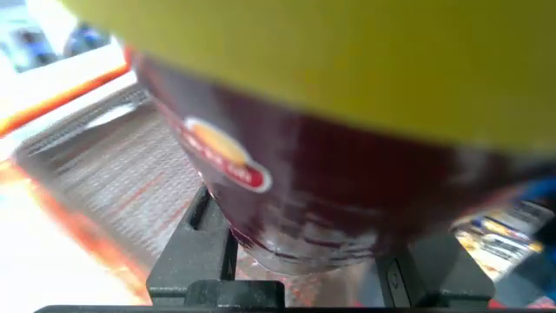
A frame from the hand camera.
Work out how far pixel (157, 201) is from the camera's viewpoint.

50.6 centimeters

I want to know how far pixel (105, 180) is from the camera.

53.3 centimeters

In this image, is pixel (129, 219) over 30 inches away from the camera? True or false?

false

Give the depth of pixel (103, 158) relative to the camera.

56.2 centimeters

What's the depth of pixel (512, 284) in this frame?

65.6 centimeters

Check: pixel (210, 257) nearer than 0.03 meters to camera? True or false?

false

